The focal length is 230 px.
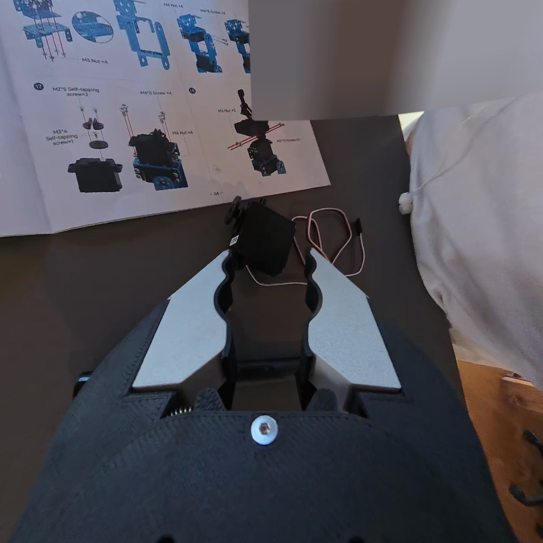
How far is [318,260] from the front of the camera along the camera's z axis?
0.387ft

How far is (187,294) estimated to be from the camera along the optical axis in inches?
3.76

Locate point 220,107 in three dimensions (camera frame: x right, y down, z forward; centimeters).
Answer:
(-4.2, -13.4, 18.7)

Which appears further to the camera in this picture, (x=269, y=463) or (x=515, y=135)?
(x=515, y=135)

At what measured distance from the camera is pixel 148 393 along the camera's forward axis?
0.061 meters

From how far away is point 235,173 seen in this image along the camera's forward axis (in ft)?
0.601

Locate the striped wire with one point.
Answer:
(351, 235)

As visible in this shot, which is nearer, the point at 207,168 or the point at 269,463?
the point at 269,463

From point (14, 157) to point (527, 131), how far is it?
1.077ft

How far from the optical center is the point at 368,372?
0.216ft

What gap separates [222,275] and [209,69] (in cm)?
18.9

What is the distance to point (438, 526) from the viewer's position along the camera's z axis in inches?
1.50

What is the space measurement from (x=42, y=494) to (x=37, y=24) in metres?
0.259

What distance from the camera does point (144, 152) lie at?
6.40 inches

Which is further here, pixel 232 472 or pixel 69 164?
pixel 69 164

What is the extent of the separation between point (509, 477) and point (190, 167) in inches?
109.01

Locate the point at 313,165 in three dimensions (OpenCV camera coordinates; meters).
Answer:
(0.038, -0.096, 0.207)

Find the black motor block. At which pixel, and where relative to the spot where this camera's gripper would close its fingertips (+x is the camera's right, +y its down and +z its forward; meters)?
[264, 235], offset (-0.004, -0.011, 0.004)

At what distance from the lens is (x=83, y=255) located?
144mm
